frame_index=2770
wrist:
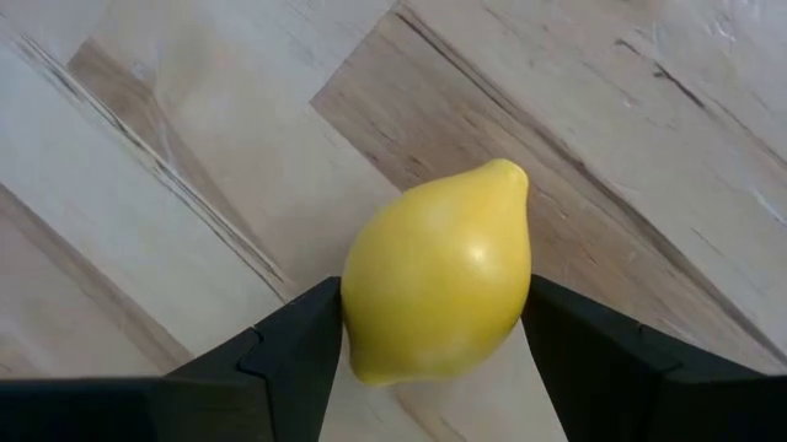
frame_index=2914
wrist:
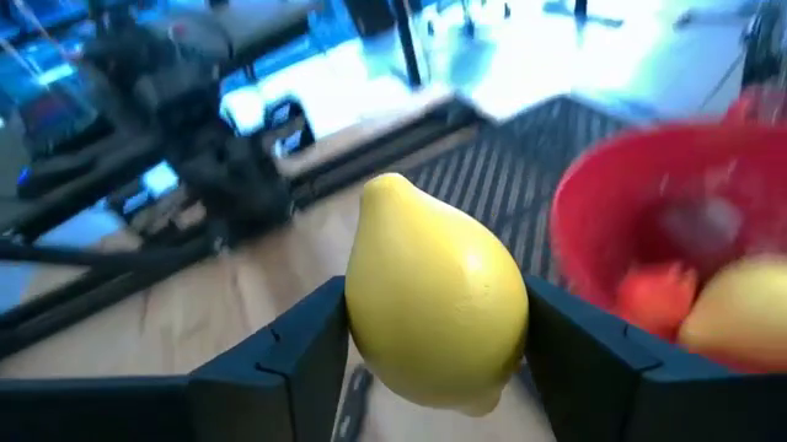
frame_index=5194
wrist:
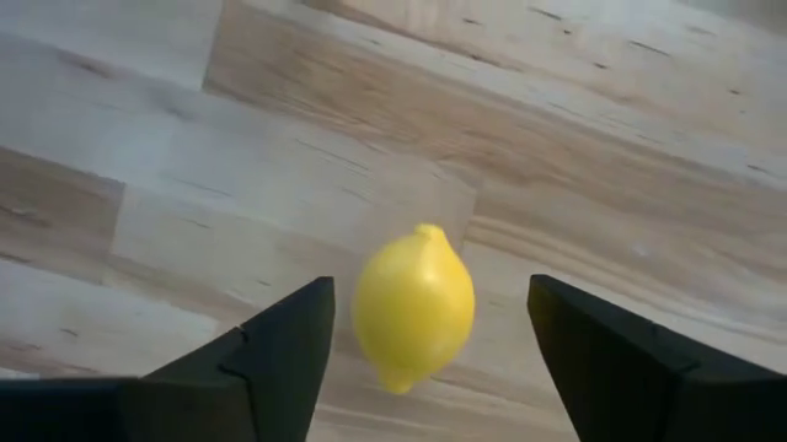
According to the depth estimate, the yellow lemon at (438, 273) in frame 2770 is 8.8 centimeters from the camera.
